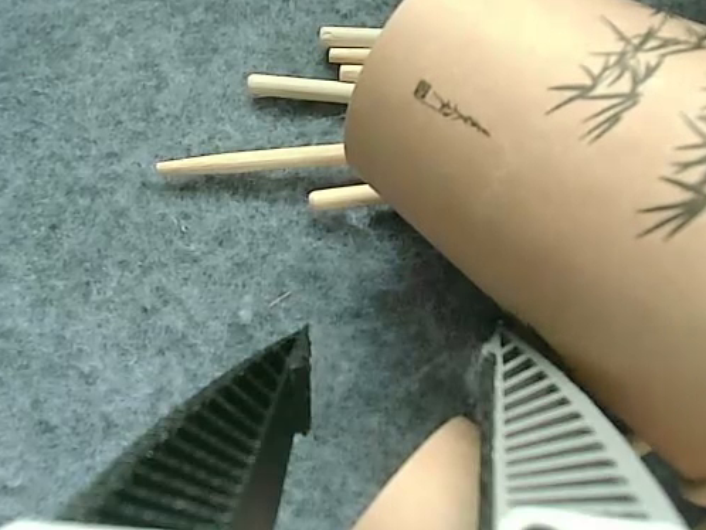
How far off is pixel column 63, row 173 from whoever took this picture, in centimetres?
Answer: 18.1 cm
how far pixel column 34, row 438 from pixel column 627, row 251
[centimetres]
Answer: 14.9 cm
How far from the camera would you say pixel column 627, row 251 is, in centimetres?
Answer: 8.9 cm
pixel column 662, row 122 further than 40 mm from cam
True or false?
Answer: true
